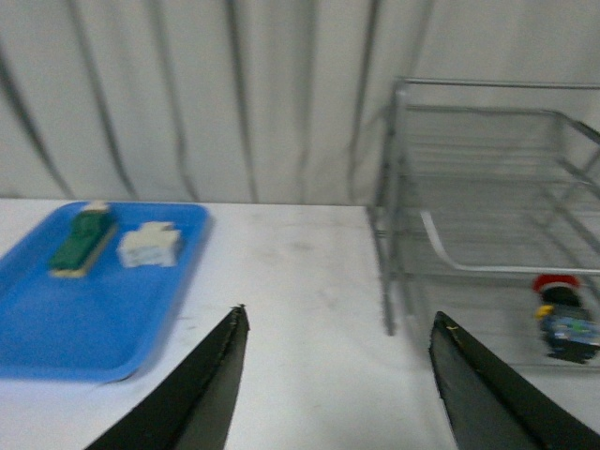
camera range to the white block seen at (148, 246) = 543 millimeters
the green block seen at (82, 242) camera range = 563 millimeters
width of the white block seen at (148, 246) = 86 millimeters
